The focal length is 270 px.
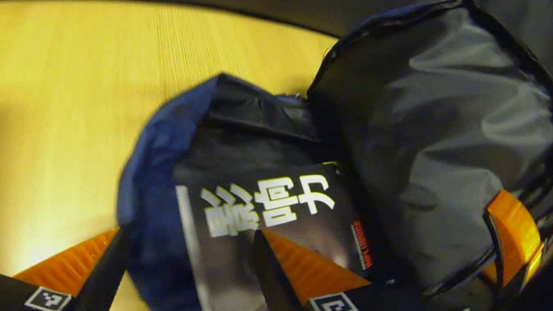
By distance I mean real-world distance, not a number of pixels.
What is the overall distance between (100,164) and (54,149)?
33 millimetres

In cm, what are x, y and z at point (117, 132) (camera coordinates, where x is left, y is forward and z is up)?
(10.2, 14.7, 1.5)

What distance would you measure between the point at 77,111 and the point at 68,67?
4.4 cm

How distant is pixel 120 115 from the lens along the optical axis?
0.152 metres

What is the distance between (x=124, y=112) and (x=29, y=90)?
7.7 cm

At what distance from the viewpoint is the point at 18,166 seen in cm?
10.3

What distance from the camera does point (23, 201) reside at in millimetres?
101

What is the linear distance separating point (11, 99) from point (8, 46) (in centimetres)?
6.4

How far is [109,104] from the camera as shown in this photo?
0.150 meters

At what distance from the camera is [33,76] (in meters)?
0.119

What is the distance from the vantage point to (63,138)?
125 mm

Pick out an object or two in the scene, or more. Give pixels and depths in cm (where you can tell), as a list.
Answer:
- open schoolbag [164, 176]
- table [40, 77]: 12.2 cm

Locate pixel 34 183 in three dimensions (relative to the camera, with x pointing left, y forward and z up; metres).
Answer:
(0.141, 0.108, -0.024)

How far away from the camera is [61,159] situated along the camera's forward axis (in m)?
0.122

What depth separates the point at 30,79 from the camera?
0.117 meters
